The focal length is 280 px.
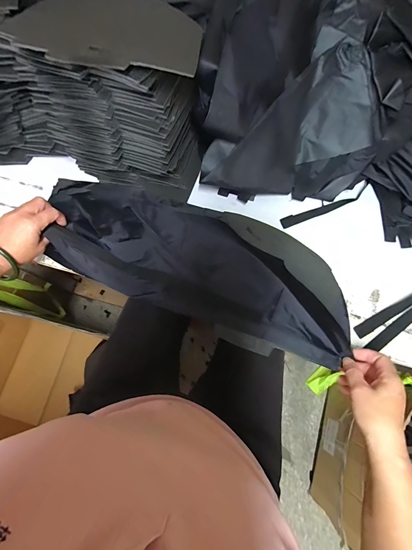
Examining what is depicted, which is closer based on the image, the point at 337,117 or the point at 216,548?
the point at 216,548

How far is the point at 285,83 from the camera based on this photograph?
468 millimetres

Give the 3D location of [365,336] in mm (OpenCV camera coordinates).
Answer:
(265, 102, 464)

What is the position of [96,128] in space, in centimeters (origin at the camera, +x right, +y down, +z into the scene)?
(-16.8, -22.4, 42.8)

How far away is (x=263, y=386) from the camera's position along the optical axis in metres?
0.545

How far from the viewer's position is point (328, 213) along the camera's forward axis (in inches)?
20.74

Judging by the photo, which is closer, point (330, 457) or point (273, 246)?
point (273, 246)

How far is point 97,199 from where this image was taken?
1.764 feet

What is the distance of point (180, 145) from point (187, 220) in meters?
0.130

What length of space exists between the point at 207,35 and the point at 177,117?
139 millimetres

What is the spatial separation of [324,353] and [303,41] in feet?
1.689

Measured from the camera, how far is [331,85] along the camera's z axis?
47.4cm

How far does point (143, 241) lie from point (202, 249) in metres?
0.107

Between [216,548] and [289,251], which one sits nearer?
[216,548]

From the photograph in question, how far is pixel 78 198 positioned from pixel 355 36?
21.77 inches

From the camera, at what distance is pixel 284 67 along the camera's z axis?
0.468 m

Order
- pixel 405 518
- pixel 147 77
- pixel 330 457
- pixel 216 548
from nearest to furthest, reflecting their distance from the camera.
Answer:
pixel 216 548 → pixel 405 518 → pixel 147 77 → pixel 330 457

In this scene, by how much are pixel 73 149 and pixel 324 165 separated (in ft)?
1.465

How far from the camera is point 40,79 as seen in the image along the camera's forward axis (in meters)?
0.395

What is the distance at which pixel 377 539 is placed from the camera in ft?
0.984

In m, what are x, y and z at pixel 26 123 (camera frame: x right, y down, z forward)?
(-0.341, -0.288, 0.532)

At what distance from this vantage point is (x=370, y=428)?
1.094 ft

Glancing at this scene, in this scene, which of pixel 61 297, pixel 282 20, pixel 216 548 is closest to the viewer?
pixel 216 548
